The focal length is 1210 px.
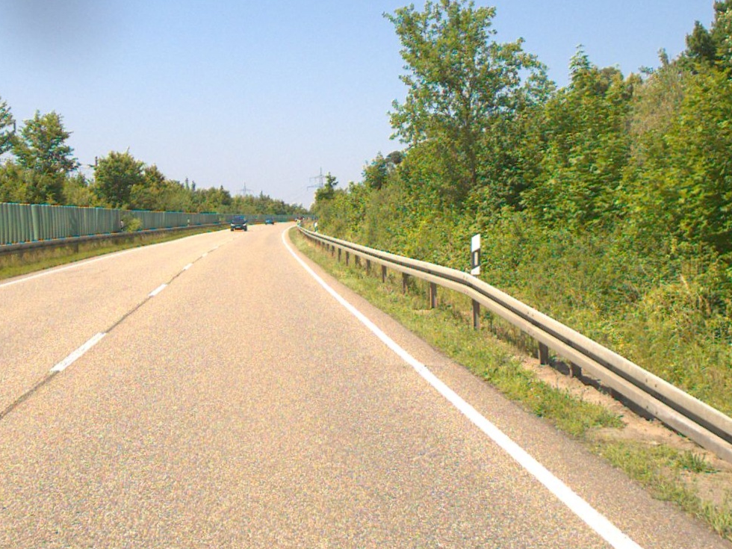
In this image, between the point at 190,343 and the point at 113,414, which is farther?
the point at 190,343

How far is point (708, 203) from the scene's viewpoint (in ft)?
57.8

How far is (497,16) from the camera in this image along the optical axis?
118 ft

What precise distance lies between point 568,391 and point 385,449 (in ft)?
10.9

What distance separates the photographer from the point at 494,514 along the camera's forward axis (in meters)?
6.56

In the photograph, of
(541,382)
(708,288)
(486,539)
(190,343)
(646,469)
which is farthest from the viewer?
(708,288)

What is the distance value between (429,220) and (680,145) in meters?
23.1

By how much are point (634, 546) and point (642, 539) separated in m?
0.16

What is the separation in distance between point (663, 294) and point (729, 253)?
1.07m

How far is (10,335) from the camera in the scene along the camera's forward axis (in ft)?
51.5

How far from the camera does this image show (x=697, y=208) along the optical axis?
1808 centimetres

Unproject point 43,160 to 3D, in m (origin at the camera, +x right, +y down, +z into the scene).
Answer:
(-16.71, -5.58, 61.30)

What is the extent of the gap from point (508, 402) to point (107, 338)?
6.53 m

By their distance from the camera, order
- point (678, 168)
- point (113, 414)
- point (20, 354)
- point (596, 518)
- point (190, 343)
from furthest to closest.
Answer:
point (678, 168) > point (190, 343) > point (20, 354) > point (113, 414) > point (596, 518)

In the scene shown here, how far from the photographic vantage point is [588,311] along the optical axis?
19261 millimetres

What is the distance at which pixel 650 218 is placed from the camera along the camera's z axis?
18919 millimetres

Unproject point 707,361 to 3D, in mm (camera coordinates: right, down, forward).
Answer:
(3753, 904, 13746)

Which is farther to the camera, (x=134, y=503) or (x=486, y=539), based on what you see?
(x=134, y=503)

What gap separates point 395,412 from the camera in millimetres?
9944

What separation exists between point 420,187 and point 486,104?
20.2 ft

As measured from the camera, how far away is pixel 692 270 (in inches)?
683

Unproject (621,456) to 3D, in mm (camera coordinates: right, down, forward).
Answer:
(1656, 1128, 8085)

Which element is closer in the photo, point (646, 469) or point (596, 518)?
point (596, 518)
